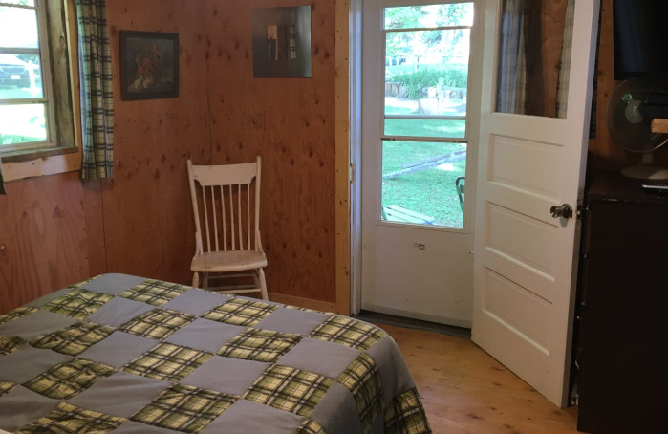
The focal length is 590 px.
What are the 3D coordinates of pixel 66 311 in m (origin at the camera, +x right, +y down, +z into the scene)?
(-1.03, 0.36, 2.28)

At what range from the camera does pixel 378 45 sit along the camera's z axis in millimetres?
3519

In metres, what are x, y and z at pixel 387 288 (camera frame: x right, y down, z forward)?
(0.34, 0.46, 3.83)

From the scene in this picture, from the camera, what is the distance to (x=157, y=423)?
5.20ft

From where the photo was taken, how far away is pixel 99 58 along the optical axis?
2964 millimetres

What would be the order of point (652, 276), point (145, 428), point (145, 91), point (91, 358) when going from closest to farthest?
point (145, 428) → point (91, 358) → point (652, 276) → point (145, 91)

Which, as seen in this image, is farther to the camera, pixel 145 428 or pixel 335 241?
pixel 335 241

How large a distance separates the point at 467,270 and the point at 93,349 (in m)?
2.27

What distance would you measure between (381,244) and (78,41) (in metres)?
2.08

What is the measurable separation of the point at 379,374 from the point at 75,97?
2058mm

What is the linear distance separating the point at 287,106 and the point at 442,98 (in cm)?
96

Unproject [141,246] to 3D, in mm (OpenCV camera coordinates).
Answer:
(-1143, 173, 3505)

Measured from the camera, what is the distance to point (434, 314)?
3735 millimetres

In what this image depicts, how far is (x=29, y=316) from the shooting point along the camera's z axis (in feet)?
7.28

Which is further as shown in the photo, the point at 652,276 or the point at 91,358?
the point at 652,276

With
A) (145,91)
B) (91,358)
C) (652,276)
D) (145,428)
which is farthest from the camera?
(145,91)

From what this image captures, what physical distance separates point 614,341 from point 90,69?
273 centimetres

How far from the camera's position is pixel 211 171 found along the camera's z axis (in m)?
3.73

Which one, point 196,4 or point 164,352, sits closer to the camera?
point 164,352

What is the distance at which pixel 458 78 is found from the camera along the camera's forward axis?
338 centimetres

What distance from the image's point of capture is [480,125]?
10.6 feet

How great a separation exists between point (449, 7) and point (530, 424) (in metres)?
2.21

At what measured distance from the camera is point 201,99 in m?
3.86
